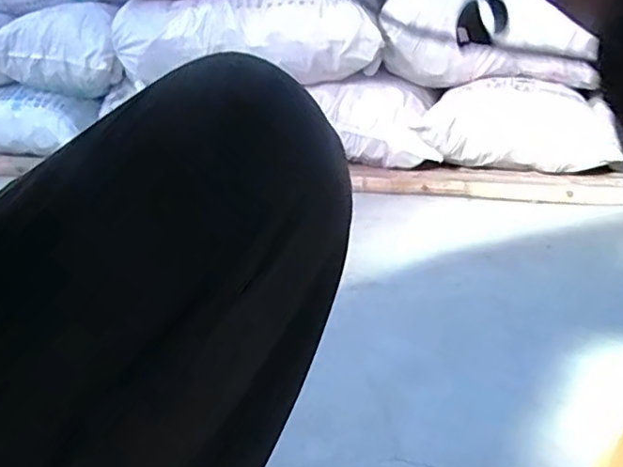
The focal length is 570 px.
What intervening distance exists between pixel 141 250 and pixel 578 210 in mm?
1557

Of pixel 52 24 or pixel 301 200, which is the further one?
pixel 52 24

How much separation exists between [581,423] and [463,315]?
0.35 m

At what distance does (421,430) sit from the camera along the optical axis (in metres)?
0.74

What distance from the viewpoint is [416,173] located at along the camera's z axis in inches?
72.40

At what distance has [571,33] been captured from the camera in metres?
1.63

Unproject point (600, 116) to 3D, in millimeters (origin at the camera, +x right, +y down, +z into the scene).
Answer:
(898, -361, 1767)

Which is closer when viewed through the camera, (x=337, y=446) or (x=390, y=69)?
(x=337, y=446)

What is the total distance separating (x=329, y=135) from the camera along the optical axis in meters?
0.35

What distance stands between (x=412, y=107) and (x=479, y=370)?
1190mm

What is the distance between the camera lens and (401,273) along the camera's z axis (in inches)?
49.95

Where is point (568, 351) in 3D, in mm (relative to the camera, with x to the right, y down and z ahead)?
(425, 196, 937)

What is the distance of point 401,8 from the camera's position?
1.89 meters

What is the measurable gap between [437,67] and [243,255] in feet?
5.38

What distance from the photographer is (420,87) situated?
188.7cm

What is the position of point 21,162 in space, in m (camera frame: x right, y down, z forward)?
(-1.127, -0.277, 2.231)

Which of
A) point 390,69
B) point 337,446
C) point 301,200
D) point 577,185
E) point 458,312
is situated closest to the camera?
point 301,200

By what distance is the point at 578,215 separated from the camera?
1.64m

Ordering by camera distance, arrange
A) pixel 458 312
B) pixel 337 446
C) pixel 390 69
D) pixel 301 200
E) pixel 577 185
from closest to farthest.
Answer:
pixel 301 200
pixel 337 446
pixel 458 312
pixel 577 185
pixel 390 69

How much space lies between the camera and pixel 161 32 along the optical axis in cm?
186.4

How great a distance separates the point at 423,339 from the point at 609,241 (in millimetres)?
727

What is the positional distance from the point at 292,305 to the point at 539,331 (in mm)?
758
